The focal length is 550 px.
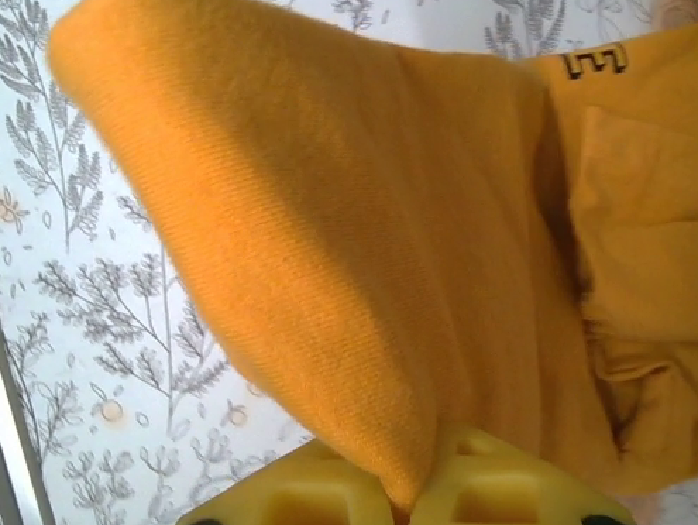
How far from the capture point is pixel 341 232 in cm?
7.3

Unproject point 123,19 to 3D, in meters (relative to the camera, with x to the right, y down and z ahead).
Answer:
(-0.026, -0.028, 0.063)

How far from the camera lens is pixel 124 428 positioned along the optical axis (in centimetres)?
25.1

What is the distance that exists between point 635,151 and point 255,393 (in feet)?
0.620

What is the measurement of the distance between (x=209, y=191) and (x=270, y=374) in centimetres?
2.3

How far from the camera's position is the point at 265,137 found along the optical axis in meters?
0.067

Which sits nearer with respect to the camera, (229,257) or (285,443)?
(229,257)

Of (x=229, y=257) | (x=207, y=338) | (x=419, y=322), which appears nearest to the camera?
(x=229, y=257)

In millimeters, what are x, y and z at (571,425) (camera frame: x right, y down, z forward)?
(89, 65, 216)

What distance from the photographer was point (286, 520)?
0.073m

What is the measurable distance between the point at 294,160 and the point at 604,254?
0.183 meters

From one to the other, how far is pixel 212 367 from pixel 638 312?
0.181 metres

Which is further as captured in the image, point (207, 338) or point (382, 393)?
point (207, 338)

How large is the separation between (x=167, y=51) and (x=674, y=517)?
0.297 metres

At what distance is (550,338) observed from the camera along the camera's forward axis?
0.213 m

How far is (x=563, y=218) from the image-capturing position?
0.221 m

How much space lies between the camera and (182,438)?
9.88 inches

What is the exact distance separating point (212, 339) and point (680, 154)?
0.211 metres

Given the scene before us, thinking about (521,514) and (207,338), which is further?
(207,338)

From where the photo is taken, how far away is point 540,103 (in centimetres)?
21.3

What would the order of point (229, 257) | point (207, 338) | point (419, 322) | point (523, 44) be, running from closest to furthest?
point (229, 257)
point (419, 322)
point (523, 44)
point (207, 338)

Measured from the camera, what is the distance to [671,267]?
21.3cm

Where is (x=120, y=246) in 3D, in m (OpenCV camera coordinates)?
(-0.096, -0.007, 0.240)
